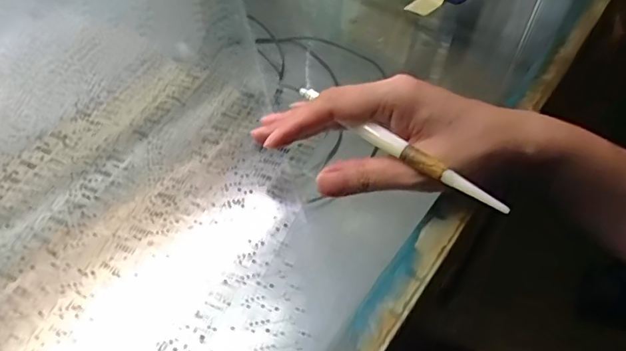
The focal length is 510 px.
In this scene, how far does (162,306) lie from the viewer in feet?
0.81

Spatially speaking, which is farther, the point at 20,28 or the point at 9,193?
the point at 20,28

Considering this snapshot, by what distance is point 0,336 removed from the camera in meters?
0.23

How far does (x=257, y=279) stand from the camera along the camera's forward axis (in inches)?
10.22

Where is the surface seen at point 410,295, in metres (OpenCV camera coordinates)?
(0.051, 0.063, 0.266)

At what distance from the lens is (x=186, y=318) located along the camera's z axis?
0.799 ft

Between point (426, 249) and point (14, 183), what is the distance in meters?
0.24

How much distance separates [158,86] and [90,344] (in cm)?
18.9

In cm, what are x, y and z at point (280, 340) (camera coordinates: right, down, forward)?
(-1.6, 7.8, 23.9)

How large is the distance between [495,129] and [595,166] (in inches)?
2.67

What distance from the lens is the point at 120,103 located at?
34.4 cm

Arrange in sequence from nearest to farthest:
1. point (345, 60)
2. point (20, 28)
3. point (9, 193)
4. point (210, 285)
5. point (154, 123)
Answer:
point (210, 285), point (9, 193), point (154, 123), point (20, 28), point (345, 60)

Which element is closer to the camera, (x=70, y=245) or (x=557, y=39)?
(x=70, y=245)

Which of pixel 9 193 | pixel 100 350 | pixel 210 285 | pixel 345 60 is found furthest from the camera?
pixel 345 60

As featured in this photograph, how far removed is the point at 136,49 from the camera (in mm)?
381

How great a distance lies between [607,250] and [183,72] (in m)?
0.31

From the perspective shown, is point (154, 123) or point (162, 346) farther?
point (154, 123)

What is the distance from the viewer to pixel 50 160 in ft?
1.00

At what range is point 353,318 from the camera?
0.26m

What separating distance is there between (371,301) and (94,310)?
0.14 meters

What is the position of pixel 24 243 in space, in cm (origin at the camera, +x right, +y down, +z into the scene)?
(-15.0, 3.6, 26.4)

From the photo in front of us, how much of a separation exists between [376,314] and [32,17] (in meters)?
0.52

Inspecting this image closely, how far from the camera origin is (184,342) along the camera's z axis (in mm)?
236
